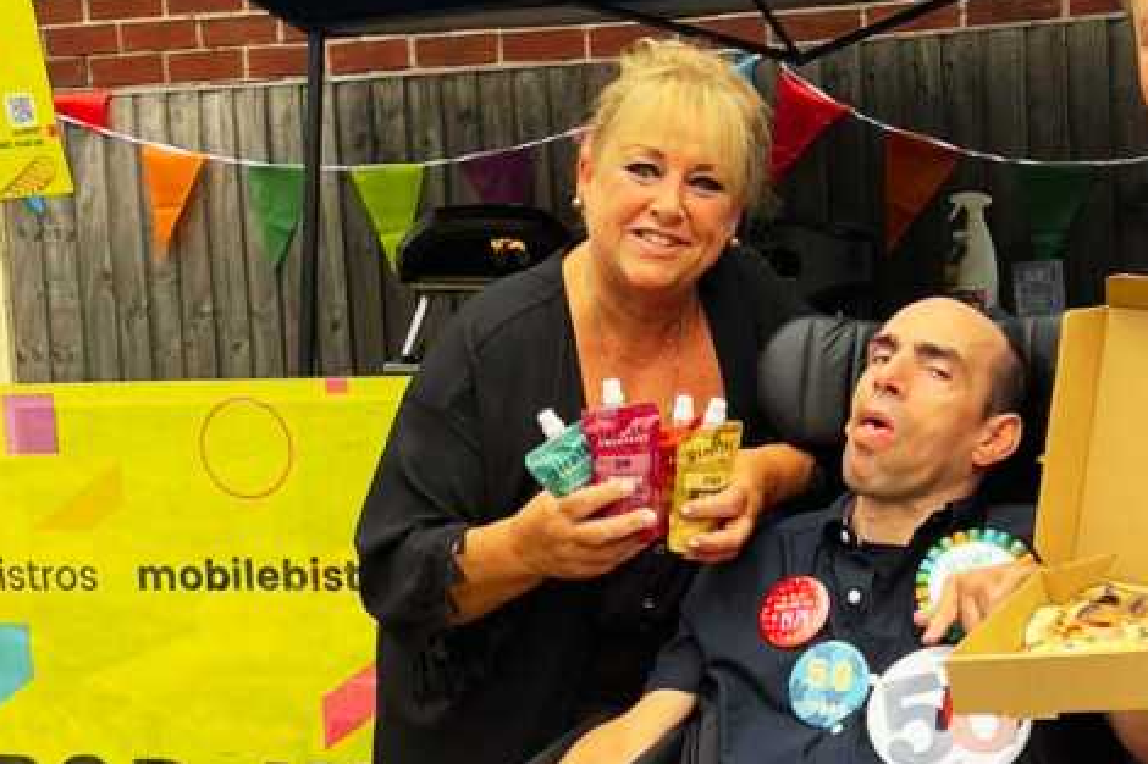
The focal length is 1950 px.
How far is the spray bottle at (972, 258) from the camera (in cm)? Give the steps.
Edges: (976, 191), (988, 309)
Actual size ≈ 38.1 cm
Size in the image = √((988 - 976)² + (309 - 191)²) = 119 px
Distance = focal length × actual size / size in the image = 1950 × 38.1 / 119 = 624.3 cm
